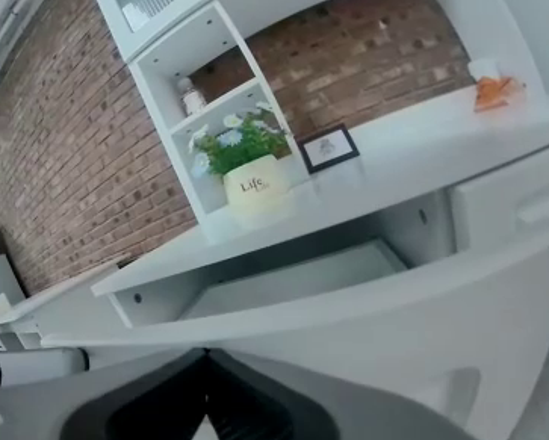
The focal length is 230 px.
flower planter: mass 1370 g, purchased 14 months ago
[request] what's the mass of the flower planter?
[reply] 1370 g
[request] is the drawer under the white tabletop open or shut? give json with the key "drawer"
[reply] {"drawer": "open"}
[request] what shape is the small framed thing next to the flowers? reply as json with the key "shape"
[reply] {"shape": "rectangle"}
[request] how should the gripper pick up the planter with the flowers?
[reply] grip the pot, not the flowers, and keep it upright
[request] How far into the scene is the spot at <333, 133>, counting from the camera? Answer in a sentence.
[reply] The spot at <333, 133> has a depth from the camera of 697 millimeters.
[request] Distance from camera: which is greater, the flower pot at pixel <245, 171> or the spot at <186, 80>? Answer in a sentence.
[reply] Depth comparison of the flower pot at pixel <245, 171> and the spot at <186, 80>: the farther is the spot at <186, 80>.
